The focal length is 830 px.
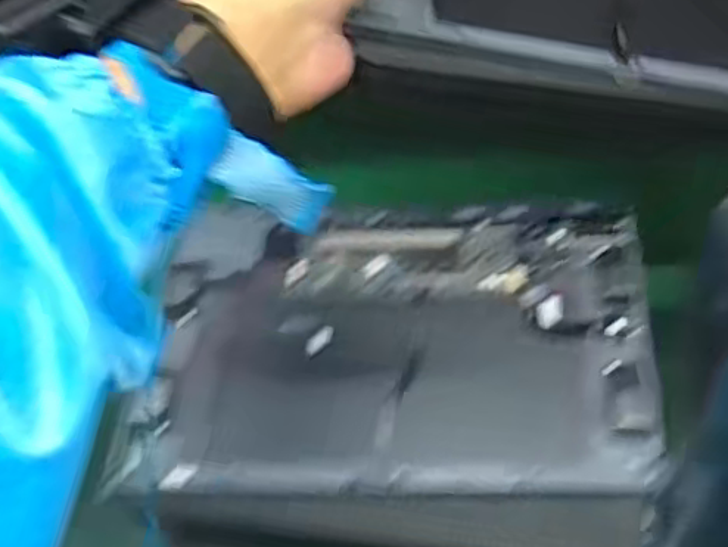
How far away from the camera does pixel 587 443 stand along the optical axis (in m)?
0.377

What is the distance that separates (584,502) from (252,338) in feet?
0.604

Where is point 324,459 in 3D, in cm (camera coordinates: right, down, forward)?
(-1.8, 8.7, 40.1)

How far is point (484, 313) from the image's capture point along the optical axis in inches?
16.97

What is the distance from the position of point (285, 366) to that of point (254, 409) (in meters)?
0.026

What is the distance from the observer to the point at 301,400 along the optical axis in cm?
42.1

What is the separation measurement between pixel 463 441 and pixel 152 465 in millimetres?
148

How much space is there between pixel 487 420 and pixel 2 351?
0.744 ft

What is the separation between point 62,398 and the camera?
236mm

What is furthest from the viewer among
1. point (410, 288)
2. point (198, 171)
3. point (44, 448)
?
point (410, 288)

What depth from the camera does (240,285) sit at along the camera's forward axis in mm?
465

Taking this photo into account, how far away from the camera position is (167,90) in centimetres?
27.6

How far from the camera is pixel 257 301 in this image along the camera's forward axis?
17.93 inches

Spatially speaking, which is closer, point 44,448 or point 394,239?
point 44,448

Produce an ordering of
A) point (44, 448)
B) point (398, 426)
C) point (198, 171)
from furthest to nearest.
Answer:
1. point (398, 426)
2. point (198, 171)
3. point (44, 448)

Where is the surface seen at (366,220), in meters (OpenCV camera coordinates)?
(0.002, -0.030, 0.472)

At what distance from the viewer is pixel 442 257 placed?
45.4 cm

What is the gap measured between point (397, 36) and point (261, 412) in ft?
0.635

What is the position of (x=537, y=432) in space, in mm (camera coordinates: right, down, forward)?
(81, 74, 387)

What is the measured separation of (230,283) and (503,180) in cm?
16.2

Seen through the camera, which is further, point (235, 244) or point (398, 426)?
point (235, 244)

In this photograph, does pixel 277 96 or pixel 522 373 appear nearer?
pixel 277 96

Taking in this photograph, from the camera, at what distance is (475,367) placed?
1.355ft
